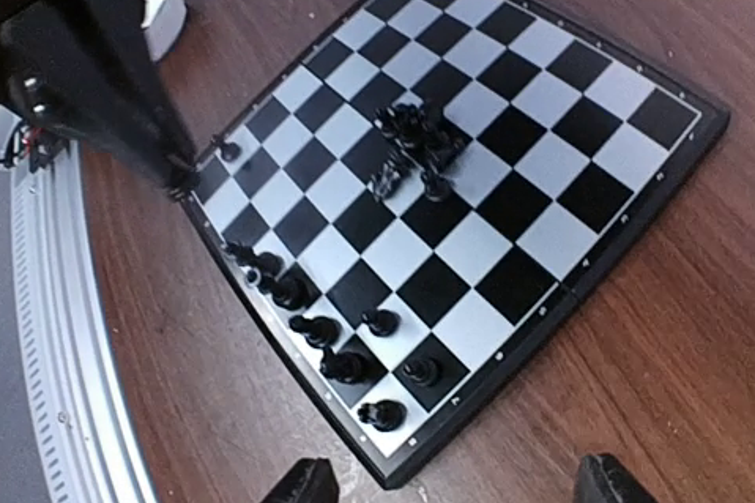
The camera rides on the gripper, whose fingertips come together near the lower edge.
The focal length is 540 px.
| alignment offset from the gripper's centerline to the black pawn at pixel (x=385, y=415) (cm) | left: 3.4, down: 11.9 |
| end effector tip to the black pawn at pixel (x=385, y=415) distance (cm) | 18.0 |
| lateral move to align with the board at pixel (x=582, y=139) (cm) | right: 7.4 |
